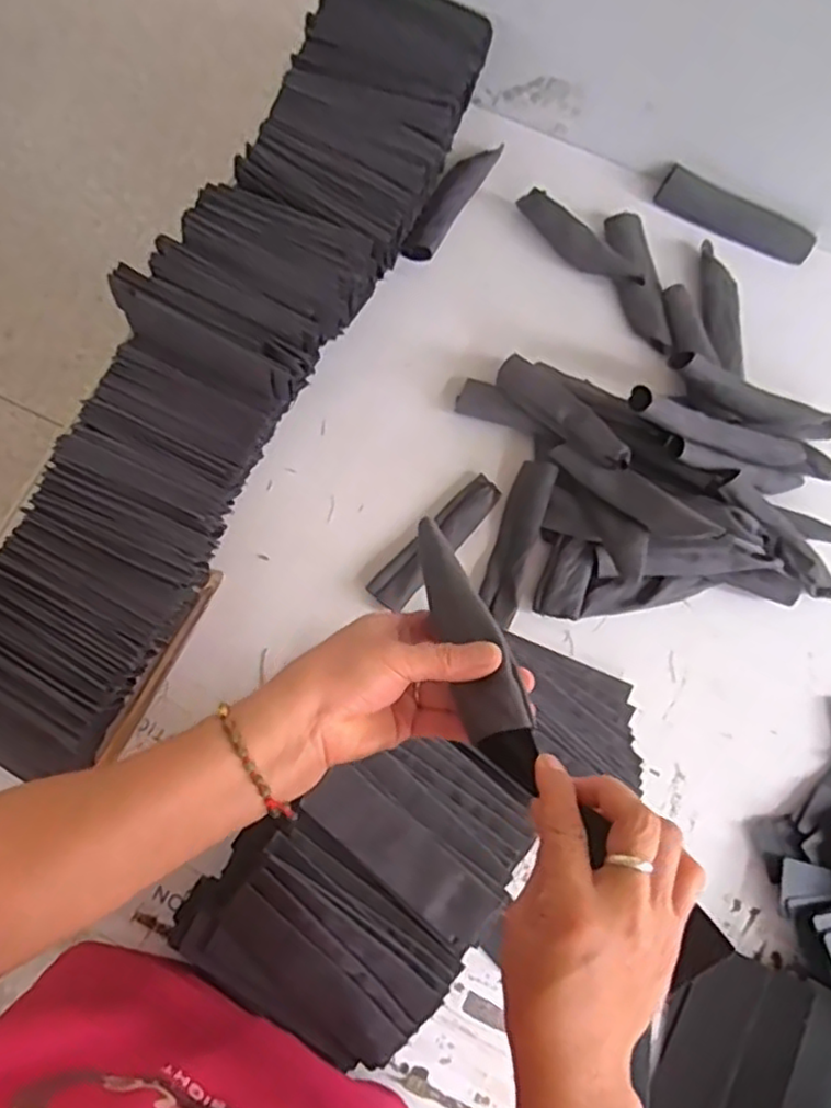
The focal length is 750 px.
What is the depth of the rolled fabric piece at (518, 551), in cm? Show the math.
Opposite edges: (541, 459), (493, 617)
Physical size ~ 14.5 cm
Size in pixels = sqrt((541 - 493)**2 + (617 - 459)**2) = 165 px
Distance = focal length * physical size / size in pixels = 750 * 14.5 / 165 = 65.9 cm
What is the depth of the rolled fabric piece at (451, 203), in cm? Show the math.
Opposite edges: (482, 150), (408, 259)
Physical size ~ 12.8 cm
Size in pixels = sqrt((482 - 408)**2 + (259 - 150)**2) = 132 px
Distance = focal length * physical size / size in pixels = 750 * 12.8 / 132 = 72.7 cm
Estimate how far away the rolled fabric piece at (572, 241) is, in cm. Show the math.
Opposite edges: (525, 194), (639, 283)
Physical size ~ 13.8 cm
Size in pixels = sqrt((639 - 525)**2 + (283 - 194)**2) = 145 px
Distance = focal length * physical size / size in pixels = 750 * 13.8 / 145 = 71.4 cm
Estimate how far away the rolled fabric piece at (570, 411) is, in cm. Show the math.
Opposite edges: (501, 365), (630, 461)
Physical size ~ 14.1 cm
Size in pixels = sqrt((630 - 501)**2 + (461 - 365)**2) = 161 px
Distance = focal length * physical size / size in pixels = 750 * 14.1 / 161 = 65.7 cm
